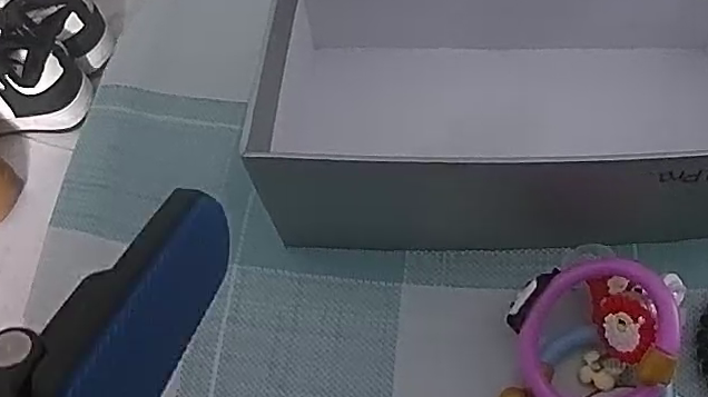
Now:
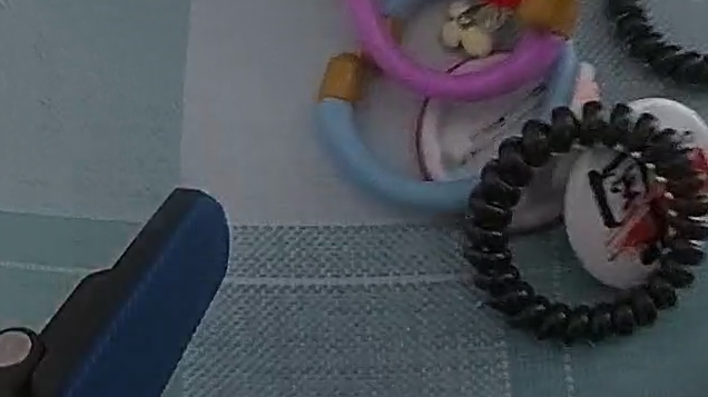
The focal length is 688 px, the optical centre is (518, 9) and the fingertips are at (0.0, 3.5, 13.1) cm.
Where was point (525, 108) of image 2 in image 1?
out of view
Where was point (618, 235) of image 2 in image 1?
out of view
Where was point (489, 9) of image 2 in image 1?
[614, 360]
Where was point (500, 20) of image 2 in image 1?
[621, 368]
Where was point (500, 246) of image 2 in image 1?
out of view
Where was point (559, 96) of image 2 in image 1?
out of view
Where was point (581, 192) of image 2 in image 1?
out of view
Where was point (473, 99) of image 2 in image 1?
out of view
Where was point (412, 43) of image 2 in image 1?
[558, 379]
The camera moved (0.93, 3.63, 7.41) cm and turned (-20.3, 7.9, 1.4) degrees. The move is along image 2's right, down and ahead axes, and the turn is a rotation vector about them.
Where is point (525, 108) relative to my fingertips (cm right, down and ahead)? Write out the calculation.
Match in image 1: out of view, so can't triangulate
Depth ~ 15.5 cm
Right of the camera = (x - centre x) * depth / focal length = (525 - 518) * 15.5 / 688 = 0.2 cm
Down from the camera = (y - centre y) * depth / focal length = (108 - 9) * 15.5 / 688 = 2.2 cm
From the fingertips = (right, down, depth) - fingertips = (0.2, 2.2, 15.5) - (0.0, 3.5, 13.1) = (0.2, -1.3, 2.4) cm
Between the fingers? no
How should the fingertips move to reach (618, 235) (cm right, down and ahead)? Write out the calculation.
Match in image 1: out of view, so can't triangulate
Depth ~ 13.7 cm
Right of the camera ~ 2.1 cm
Down from the camera ~ 4.7 cm
From the fingertips = (right, down, depth) - fingertips = (2.1, 4.7, 13.7) - (0.0, 3.5, 13.1) = (2.1, 1.2, 0.6) cm
Between the fingers? maybe
